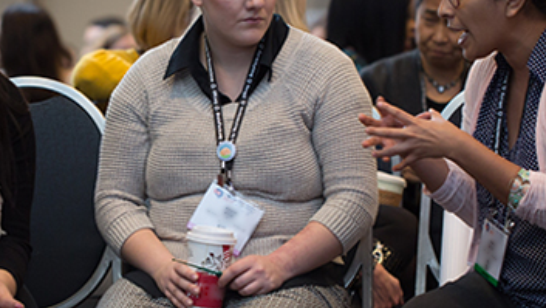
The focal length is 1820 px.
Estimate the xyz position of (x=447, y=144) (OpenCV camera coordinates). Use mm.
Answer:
(329, -17, 3439)

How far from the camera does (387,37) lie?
282 inches

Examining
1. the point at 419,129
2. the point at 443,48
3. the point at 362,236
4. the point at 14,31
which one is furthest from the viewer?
the point at 14,31

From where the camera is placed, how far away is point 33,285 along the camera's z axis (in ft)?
15.3

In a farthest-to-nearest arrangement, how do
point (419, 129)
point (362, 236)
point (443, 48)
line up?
point (443, 48) > point (362, 236) > point (419, 129)

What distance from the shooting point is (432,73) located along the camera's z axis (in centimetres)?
627

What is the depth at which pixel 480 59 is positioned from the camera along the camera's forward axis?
4118mm

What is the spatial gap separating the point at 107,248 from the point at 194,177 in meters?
0.54

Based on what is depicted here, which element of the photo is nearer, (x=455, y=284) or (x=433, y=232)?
(x=455, y=284)

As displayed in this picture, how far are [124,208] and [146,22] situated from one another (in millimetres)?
2315

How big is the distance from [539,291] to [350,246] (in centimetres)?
50

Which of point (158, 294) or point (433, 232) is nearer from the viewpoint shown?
point (158, 294)

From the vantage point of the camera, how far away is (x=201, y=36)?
14.8ft

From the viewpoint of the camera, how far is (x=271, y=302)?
3.88 meters

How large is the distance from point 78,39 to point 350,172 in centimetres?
1289

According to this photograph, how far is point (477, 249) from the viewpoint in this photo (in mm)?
4085

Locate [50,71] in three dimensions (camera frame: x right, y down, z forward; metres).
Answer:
(-1.07, -0.39, 8.68)

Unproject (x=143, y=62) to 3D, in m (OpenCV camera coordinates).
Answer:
(-0.32, -0.23, 4.50)

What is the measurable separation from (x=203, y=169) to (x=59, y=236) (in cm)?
67

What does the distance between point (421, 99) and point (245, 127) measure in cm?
201

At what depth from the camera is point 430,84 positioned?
246 inches

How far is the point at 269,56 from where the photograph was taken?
4.28 m

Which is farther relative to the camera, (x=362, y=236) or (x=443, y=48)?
(x=443, y=48)
